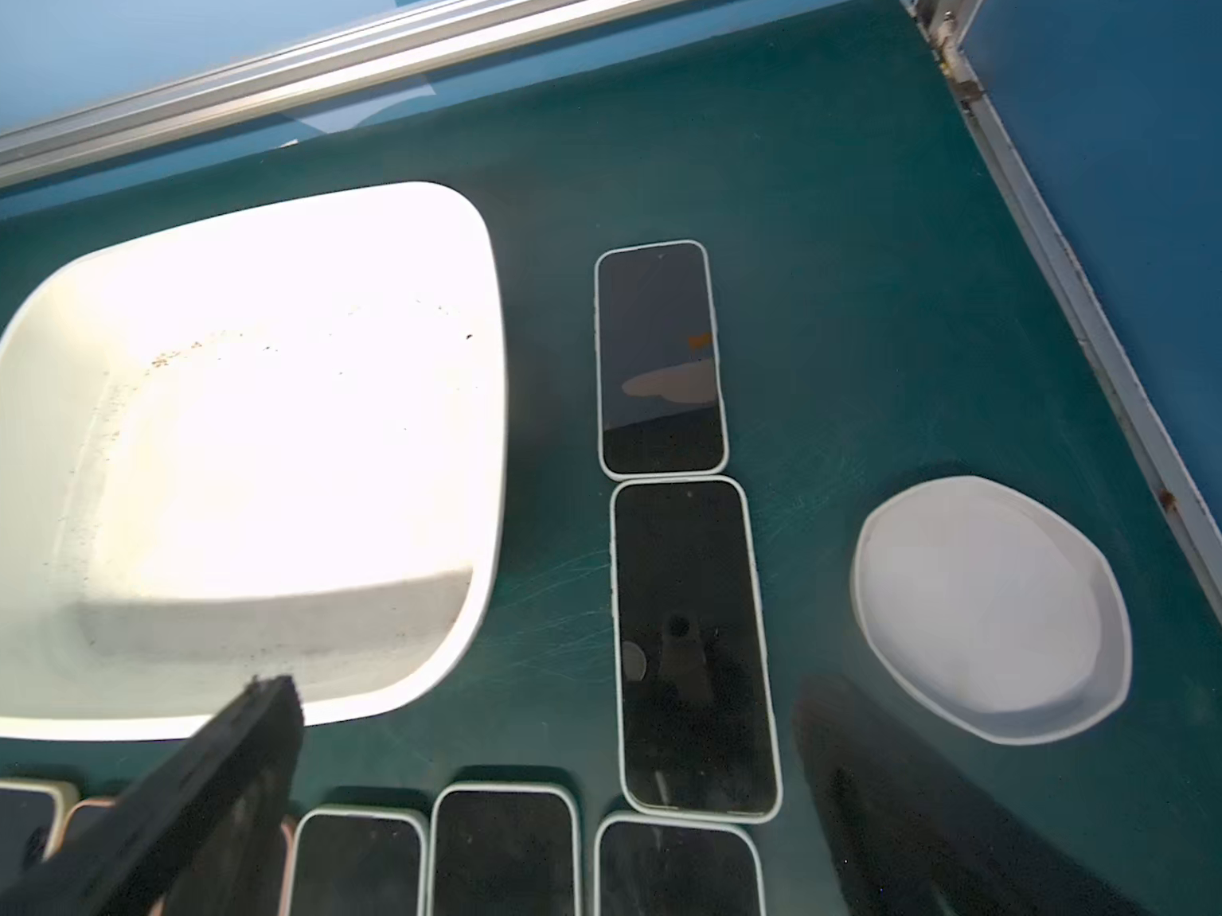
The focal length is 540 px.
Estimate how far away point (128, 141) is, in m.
0.451
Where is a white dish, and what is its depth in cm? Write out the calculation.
Location: (987, 615)
Edge pixels: (926, 706), (1061, 517)
Size in pixels = sqrt((1061 - 926)**2 + (706 - 517)**2) = 232 px
True size ~ 11.1 cm
Depth = focal length * true size / size in pixels = 540 * 11.1 / 232 = 25.8 cm
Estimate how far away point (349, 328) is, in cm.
40.5
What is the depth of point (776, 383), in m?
0.325
